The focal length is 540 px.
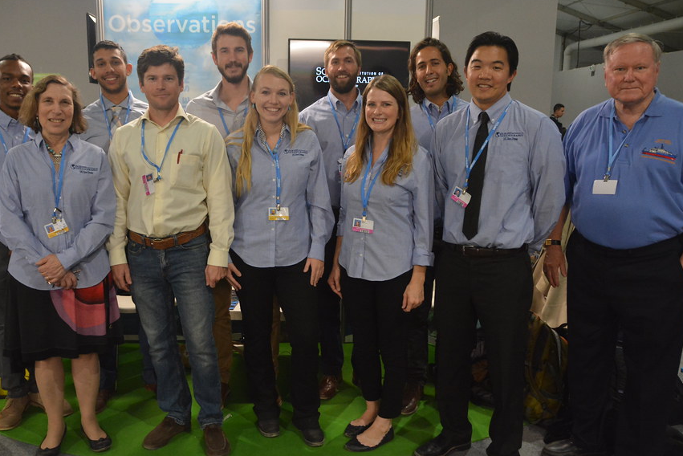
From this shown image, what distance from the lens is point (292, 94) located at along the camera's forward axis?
2.37 metres

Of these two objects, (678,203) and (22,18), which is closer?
(678,203)

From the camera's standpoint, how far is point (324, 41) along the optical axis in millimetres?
4217

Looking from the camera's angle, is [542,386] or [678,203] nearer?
[678,203]

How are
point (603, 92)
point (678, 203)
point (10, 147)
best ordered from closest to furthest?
1. point (678, 203)
2. point (10, 147)
3. point (603, 92)

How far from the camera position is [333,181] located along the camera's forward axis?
2872 mm

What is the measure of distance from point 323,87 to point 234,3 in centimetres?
95

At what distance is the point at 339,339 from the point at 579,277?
1.37 m

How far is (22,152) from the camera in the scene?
2.15 meters

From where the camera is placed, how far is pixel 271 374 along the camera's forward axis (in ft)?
8.38

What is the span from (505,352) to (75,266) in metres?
1.78

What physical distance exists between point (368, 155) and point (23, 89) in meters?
1.74

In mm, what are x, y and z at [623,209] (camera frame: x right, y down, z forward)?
(1064, -68, 2084)

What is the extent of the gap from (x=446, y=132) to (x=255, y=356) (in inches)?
52.0

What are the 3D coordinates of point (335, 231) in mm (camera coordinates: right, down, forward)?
(-31, 20, 2835)

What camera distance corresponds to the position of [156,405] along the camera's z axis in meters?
2.88

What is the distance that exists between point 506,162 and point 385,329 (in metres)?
0.86

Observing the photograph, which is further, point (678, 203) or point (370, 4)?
point (370, 4)

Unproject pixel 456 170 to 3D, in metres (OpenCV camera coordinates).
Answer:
(0.46, -0.23, 2.20)

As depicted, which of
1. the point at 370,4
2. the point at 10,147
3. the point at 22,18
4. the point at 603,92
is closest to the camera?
the point at 10,147

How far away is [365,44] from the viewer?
425 centimetres

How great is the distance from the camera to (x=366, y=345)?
7.93 feet

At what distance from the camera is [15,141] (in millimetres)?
2531
